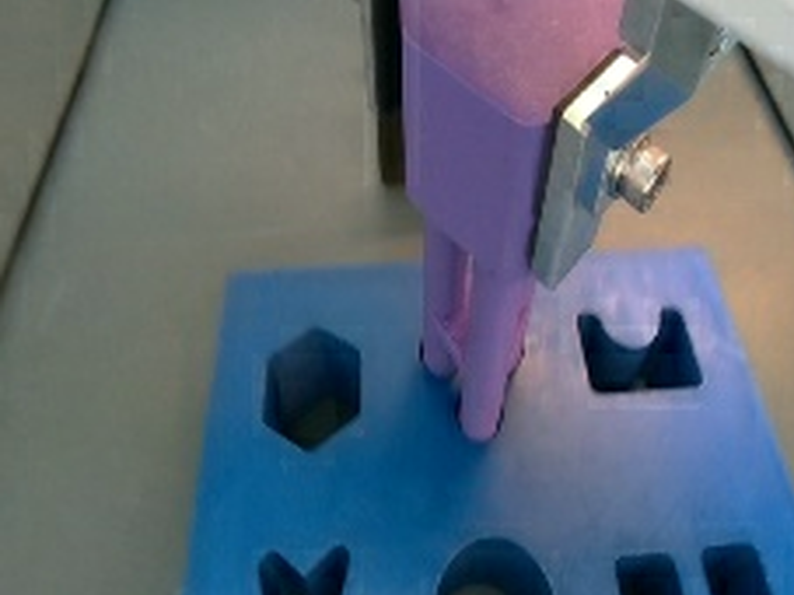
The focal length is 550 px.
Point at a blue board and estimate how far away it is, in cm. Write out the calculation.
Position in the image: (634, 505)
Opposite edges: (201, 484), (788, 484)
Span in the image = 788 - 201 = 587 px
True span: about 22.7 cm
Depth = focal length * true span / span in the image = 550 * 22.7 / 587 = 21.3 cm
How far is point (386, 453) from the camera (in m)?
0.215
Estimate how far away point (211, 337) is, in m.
0.293
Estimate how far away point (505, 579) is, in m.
0.224
